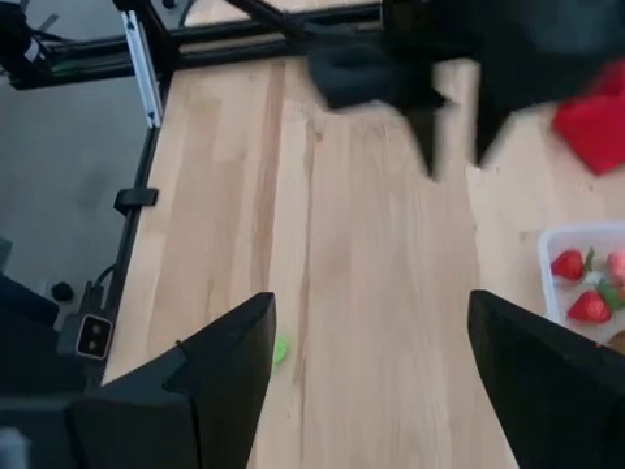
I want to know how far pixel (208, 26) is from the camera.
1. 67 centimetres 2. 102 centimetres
1.
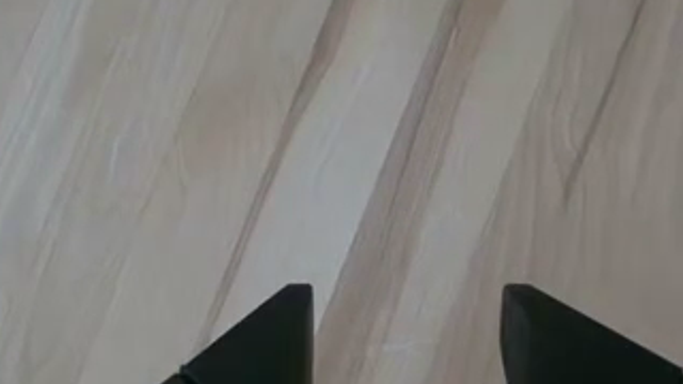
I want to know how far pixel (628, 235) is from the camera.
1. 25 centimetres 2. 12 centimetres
1.
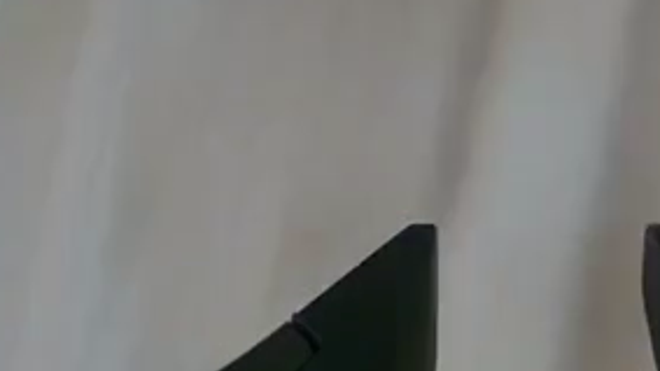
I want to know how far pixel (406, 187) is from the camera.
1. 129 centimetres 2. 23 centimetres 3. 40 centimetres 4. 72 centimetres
2.
